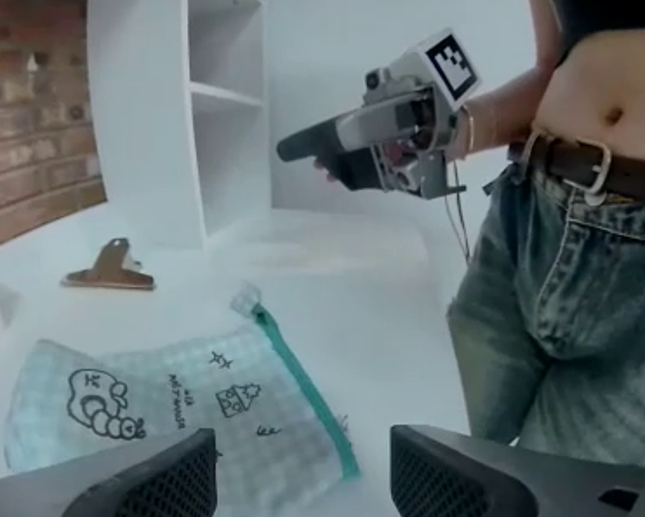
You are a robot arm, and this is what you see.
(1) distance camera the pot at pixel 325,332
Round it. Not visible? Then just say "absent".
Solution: absent
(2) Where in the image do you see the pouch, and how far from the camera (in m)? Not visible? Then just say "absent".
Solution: 172,406, 0.13 m
